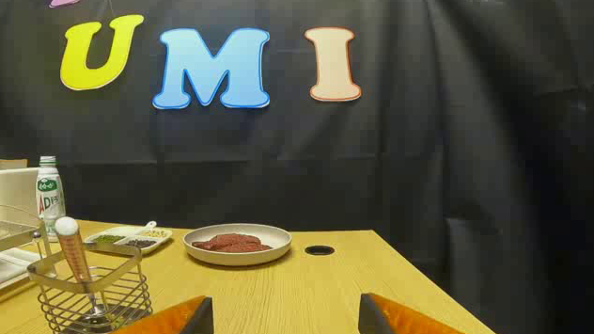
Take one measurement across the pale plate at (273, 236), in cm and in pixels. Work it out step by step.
Actual size ≈ 19.6 cm
Opposite edges: (185, 245), (290, 245)
Size in pixels = 290 − 185 = 105 px
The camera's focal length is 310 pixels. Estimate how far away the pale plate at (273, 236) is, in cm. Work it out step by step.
Depth = focal length × actual size / size in pixels = 310 × 19.6 / 105 = 57.9 cm
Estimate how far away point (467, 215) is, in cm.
75.9
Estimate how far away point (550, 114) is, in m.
0.494
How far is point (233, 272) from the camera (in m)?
0.452
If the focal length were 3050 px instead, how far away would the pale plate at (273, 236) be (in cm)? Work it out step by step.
Depth = focal length × actual size / size in pixels = 3050 × 19.6 / 105 = 569.3 cm
